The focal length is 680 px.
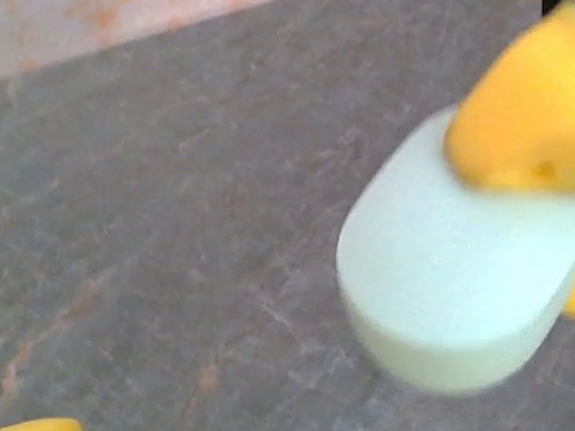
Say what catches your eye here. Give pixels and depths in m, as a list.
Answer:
- case (463,270): 0.112 m

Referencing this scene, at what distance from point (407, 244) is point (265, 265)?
37.5cm

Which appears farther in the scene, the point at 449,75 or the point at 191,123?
the point at 449,75

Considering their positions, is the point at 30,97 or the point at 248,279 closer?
the point at 248,279

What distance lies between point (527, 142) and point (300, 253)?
0.390 metres

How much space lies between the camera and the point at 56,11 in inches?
24.23

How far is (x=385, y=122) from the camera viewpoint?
0.602 m

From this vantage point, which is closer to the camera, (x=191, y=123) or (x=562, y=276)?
(x=562, y=276)

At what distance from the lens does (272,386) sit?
0.428 meters

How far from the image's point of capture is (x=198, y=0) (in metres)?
0.691

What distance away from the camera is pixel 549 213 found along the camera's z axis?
0.377ft

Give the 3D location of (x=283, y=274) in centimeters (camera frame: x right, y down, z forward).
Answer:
(-0.2, 4.1, 48.5)

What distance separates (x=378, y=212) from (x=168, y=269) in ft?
1.230

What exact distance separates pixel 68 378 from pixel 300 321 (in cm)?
14.4

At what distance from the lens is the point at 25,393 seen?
42.1 centimetres

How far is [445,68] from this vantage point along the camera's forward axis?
2.170 ft

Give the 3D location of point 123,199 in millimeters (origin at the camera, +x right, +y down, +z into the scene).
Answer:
(-119, -12, 525)

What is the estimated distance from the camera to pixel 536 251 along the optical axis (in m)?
0.112
